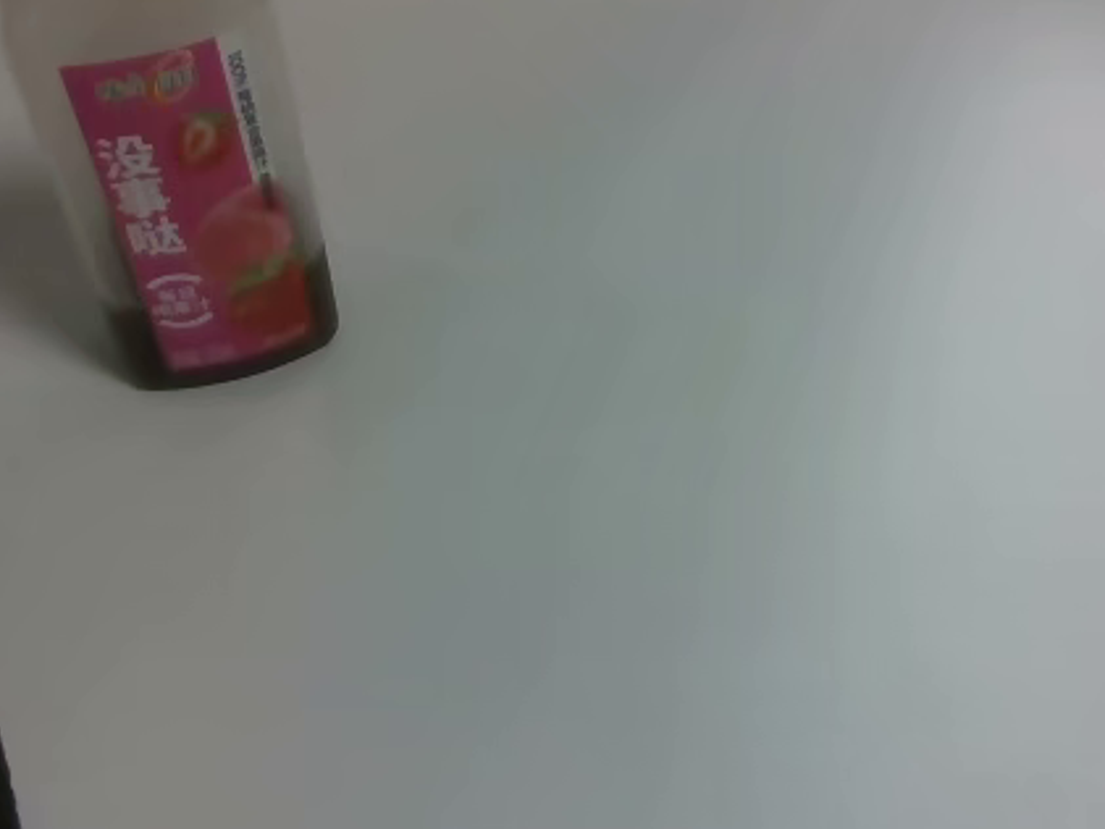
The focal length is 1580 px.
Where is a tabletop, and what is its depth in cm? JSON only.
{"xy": [851, 476], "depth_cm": 41.9}
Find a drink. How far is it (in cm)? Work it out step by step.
Pixel: (169, 148)
Endpoints: (38, 134), (284, 52)
Apparent size = sqrt((284 - 38)^2 + (134 - 52)^2) = 259 px
True size: about 6.0 cm
Distance from the camera = focal length * true size / apparent size = 1580 * 6.0 / 259 = 36.6 cm
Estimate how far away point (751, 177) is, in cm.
49.3
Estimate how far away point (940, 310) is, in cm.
45.9
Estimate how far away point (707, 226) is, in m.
0.478
